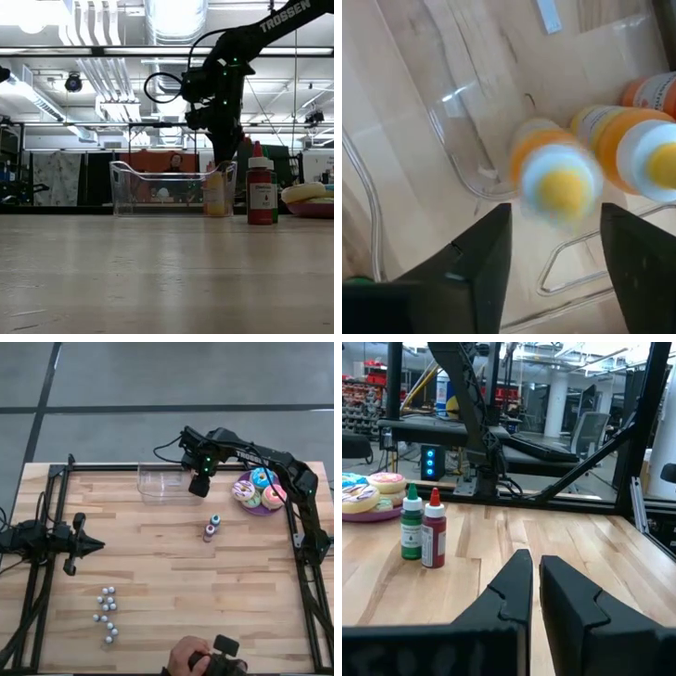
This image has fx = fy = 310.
1. What's the fingertip-to-target distance if the target is the yellow-capped bottle seen at (552, 179)? Tell me briefly.
My estimate: 0.8 inches.
